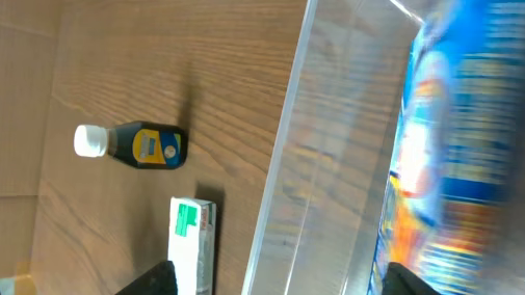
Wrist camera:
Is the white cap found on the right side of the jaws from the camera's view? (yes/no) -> No.
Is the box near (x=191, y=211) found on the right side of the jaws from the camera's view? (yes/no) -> No.
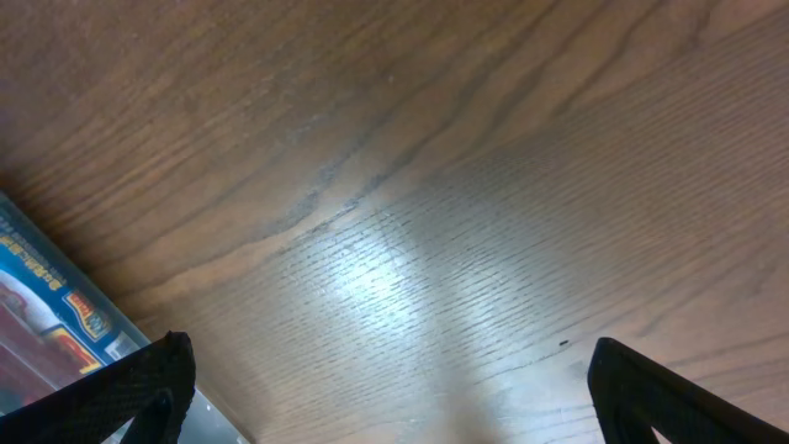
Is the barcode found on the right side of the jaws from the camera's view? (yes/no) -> No.
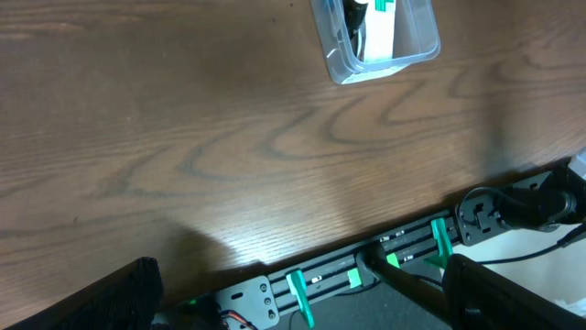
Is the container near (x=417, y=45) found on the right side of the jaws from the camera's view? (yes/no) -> Yes.
